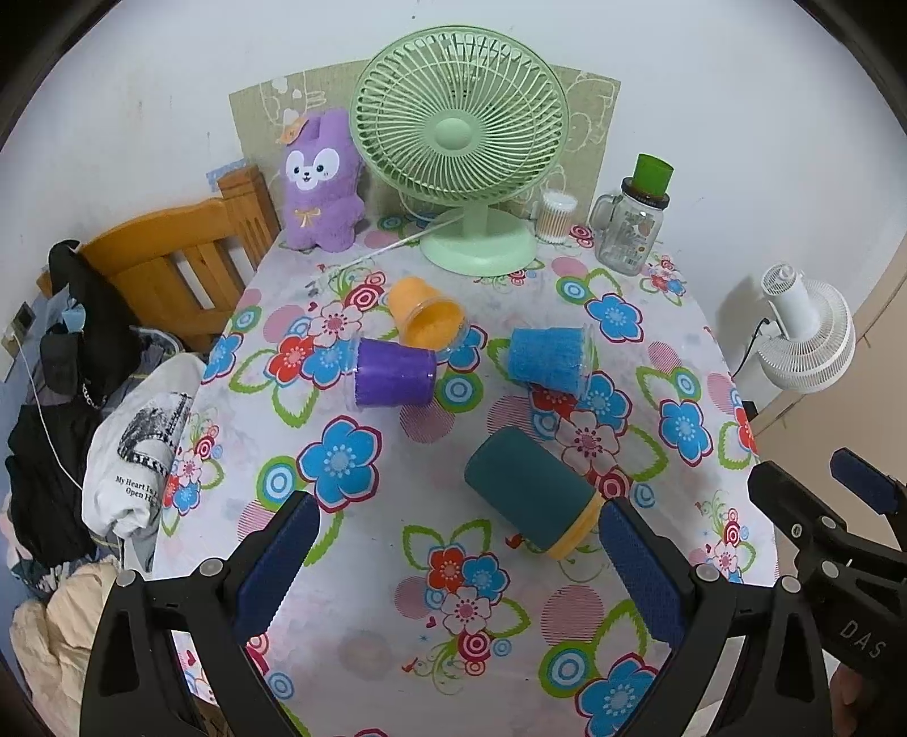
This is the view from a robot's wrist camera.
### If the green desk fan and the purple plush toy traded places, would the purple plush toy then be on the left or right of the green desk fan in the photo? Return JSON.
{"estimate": "right"}

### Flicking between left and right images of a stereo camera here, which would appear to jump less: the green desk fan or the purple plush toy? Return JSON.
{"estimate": "the purple plush toy"}

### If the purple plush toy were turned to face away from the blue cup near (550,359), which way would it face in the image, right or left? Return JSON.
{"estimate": "left"}

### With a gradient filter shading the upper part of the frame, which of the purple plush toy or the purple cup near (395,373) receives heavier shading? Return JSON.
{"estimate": "the purple plush toy"}

